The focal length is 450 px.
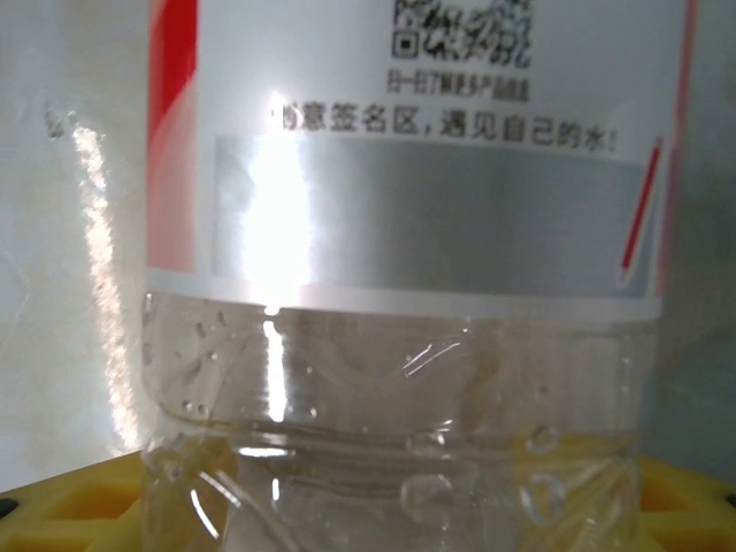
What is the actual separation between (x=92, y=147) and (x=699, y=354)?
14.8 centimetres

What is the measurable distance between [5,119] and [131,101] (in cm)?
2.8

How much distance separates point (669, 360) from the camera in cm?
10.7

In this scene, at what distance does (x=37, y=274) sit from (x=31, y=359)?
0.79 inches

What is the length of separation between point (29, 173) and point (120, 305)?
0.035 m

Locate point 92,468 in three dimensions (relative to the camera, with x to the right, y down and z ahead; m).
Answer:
(-0.045, 0.030, 0.072)

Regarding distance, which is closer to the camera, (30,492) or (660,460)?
(30,492)

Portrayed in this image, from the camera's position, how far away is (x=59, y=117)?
0.319 feet

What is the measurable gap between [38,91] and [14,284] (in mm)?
43

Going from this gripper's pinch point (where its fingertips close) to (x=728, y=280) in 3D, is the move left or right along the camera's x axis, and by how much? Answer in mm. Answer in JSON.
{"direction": "right", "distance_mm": 84}

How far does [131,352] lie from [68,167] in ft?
0.142

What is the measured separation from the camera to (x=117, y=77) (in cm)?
9.6

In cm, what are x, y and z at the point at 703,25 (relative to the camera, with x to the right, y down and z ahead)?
(7.3, -5.6, 9.8)

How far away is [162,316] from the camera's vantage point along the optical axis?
100 mm

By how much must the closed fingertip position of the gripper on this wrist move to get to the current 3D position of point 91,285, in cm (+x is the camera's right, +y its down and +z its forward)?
(-6.3, -3.4, 0.8)

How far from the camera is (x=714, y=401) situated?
0.358ft

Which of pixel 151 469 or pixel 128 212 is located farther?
pixel 128 212

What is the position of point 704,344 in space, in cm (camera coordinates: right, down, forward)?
(8.1, 1.5, 10.7)

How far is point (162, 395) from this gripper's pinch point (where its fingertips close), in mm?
49

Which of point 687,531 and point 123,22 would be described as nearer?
point 687,531

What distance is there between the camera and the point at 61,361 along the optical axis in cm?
10.4

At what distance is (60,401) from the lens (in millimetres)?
105

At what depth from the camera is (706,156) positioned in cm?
10.2

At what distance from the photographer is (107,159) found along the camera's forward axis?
0.098m
